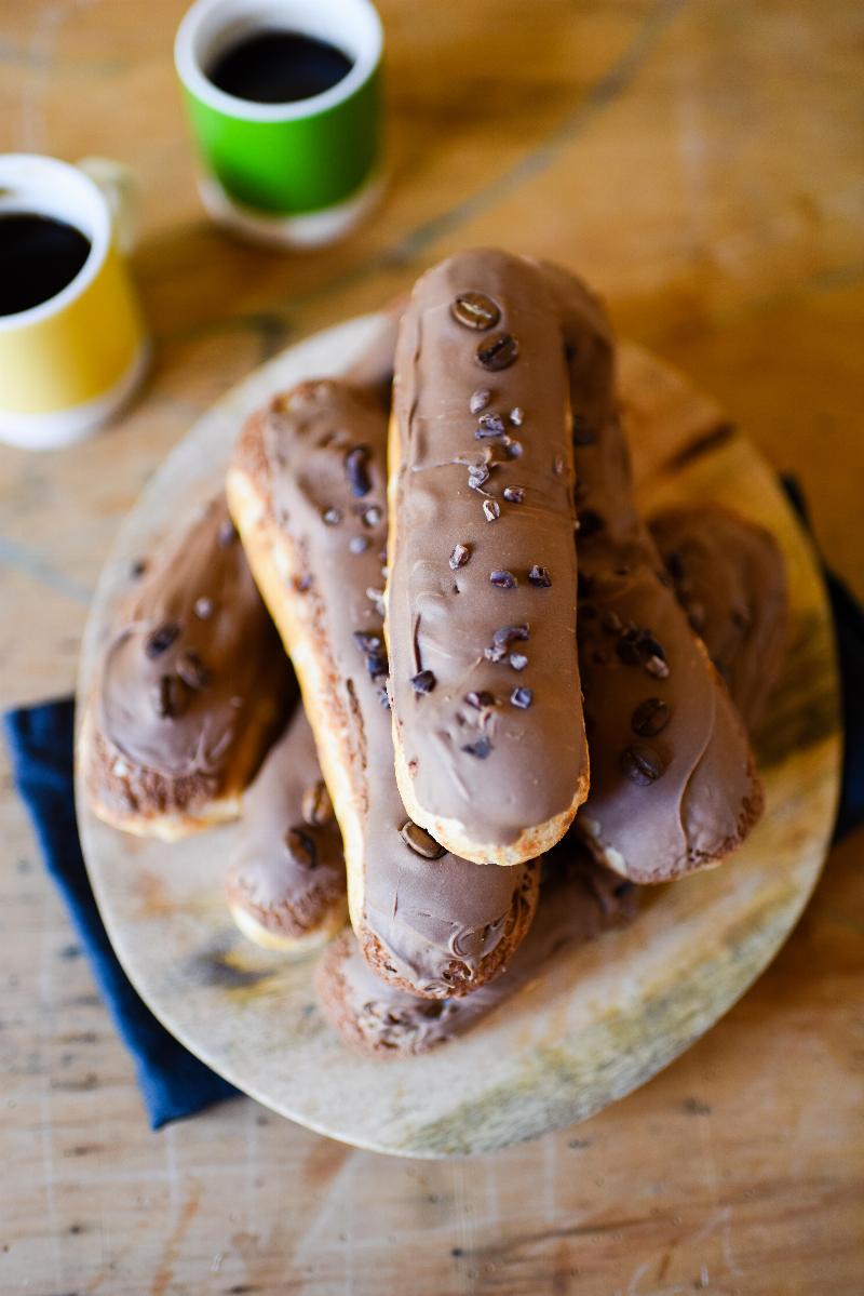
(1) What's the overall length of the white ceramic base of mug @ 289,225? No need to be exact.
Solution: 0.06 m
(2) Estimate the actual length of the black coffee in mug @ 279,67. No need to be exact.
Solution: 0.05 m
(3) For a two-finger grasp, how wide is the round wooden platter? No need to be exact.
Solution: 0.24 m
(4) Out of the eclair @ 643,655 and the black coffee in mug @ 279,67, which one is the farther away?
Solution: The black coffee in mug
